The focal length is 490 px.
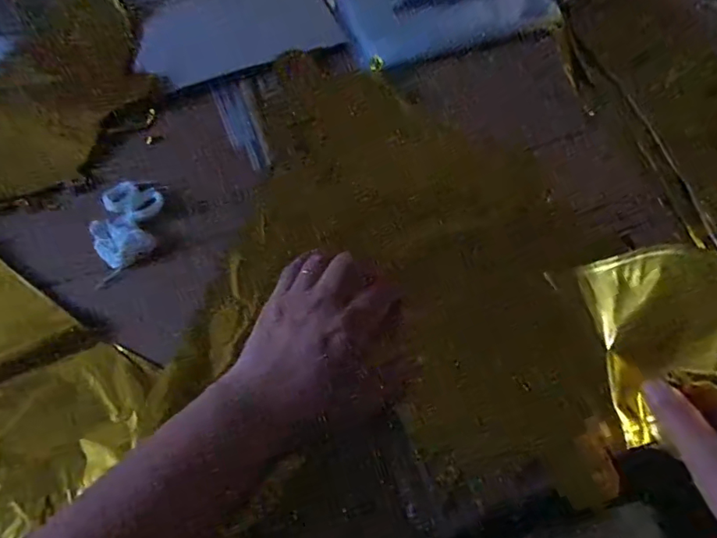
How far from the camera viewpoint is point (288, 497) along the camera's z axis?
11.27 inches

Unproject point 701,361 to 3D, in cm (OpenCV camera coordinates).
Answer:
(19.5, 5.2, 27.7)

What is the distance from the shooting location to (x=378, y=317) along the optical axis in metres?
0.350

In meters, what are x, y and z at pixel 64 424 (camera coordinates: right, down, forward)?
(-0.204, 0.108, 0.338)

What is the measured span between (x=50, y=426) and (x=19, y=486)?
3.9cm

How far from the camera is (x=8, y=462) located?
31.7 centimetres

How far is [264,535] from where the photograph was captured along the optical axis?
0.889 ft

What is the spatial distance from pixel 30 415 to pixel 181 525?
0.534 feet

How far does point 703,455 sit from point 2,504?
409 millimetres

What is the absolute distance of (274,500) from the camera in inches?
11.11

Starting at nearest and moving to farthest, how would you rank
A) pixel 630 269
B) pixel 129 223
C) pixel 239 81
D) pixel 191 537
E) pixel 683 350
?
pixel 191 537, pixel 683 350, pixel 630 269, pixel 129 223, pixel 239 81

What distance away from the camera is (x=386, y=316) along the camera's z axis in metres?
0.354

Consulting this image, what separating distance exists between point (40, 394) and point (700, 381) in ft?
1.407

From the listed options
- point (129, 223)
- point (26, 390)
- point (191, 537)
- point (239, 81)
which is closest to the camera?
point (191, 537)

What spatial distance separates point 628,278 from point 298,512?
0.829ft

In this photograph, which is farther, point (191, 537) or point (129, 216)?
point (129, 216)

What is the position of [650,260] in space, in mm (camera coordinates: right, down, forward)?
(183, -5, 305)

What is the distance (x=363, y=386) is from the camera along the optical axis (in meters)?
0.334

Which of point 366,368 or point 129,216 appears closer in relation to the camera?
point 366,368

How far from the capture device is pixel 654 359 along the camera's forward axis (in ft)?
0.970

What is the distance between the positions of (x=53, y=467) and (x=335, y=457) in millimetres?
186

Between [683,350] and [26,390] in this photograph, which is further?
[26,390]

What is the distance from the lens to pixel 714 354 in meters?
0.272
